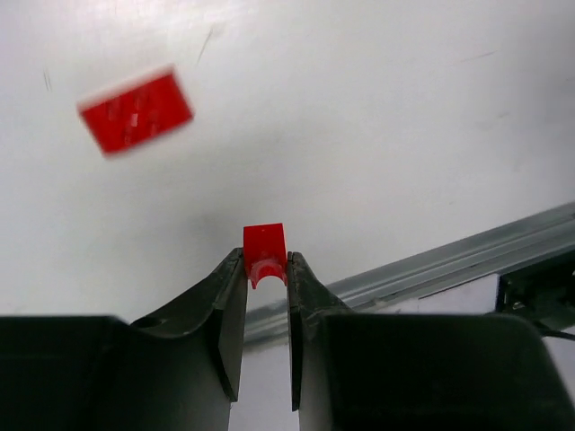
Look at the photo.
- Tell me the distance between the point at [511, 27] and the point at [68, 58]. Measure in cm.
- 31.1 centimetres
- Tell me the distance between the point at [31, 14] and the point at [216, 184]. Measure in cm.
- 14.2 centimetres
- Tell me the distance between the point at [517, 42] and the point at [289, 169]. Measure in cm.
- 20.3 centimetres
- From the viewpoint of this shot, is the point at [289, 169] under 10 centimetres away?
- nope
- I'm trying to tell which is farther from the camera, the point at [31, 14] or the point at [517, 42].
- the point at [517, 42]
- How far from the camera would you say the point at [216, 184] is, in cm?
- 25.6 centimetres
